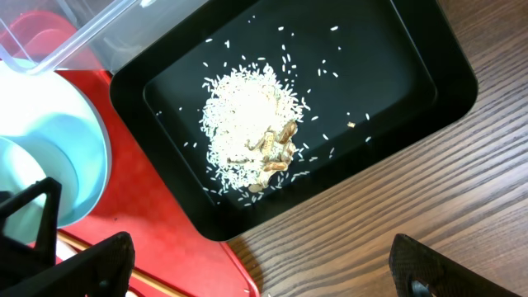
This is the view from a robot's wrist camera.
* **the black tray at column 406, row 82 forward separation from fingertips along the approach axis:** 0.176 m.
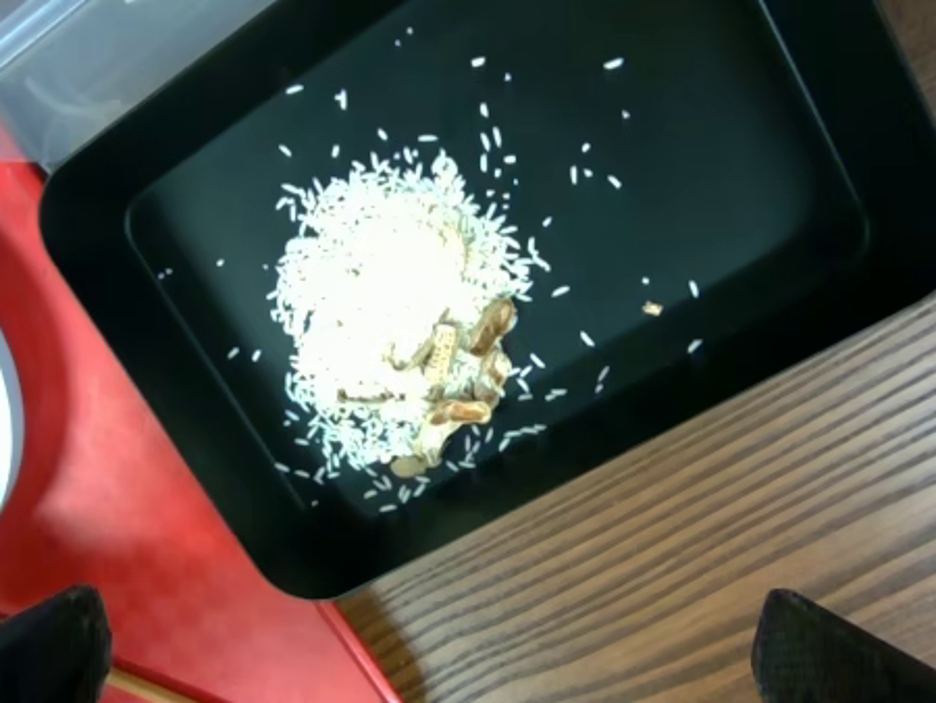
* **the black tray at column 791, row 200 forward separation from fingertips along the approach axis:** 0.177 m.
